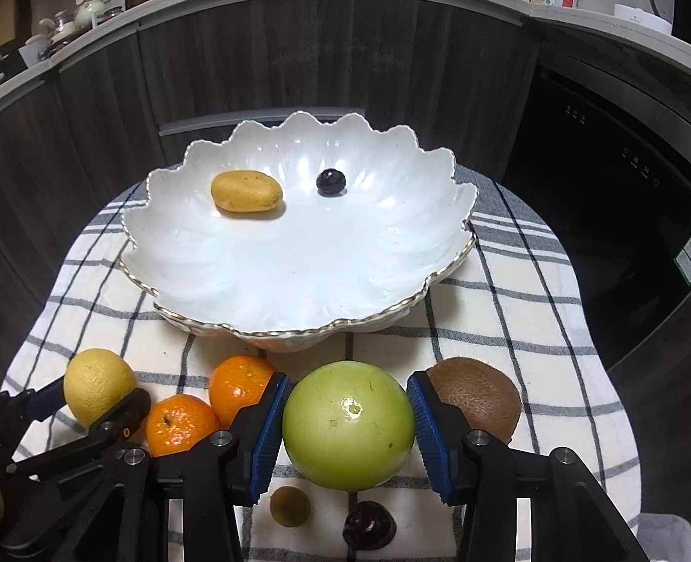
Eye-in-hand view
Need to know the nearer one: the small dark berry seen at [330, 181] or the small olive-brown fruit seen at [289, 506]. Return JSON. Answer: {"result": "small olive-brown fruit"}
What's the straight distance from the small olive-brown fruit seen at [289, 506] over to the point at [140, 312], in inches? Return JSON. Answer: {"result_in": 7.7}
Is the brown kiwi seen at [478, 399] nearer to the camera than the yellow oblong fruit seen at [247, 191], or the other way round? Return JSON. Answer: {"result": "brown kiwi"}
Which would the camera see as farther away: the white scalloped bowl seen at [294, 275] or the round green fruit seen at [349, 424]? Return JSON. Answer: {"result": "white scalloped bowl"}
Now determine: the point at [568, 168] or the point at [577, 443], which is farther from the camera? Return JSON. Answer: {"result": "point at [568, 168]"}
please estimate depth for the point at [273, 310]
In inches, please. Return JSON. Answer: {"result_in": 8.4}
